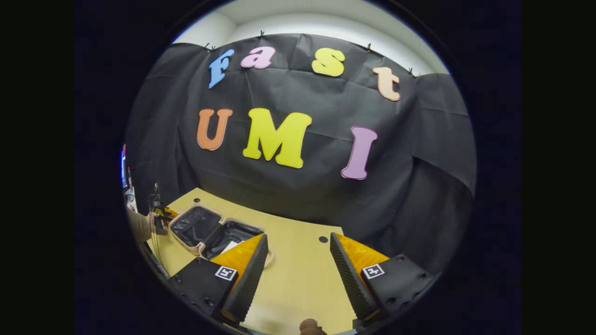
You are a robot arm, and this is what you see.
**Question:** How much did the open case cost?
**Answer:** The photo can't show how much the case cost.

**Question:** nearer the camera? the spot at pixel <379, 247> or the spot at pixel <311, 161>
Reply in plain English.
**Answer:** the spot at pixel <311, 161>

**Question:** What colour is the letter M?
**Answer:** The letter M is yellow.

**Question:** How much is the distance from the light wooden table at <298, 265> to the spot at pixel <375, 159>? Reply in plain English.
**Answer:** Roughly 0.729 meters in a straight line.

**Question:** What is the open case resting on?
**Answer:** It is resting on a light wood-coloured table.

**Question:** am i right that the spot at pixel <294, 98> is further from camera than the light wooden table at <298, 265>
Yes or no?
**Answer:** Yes.

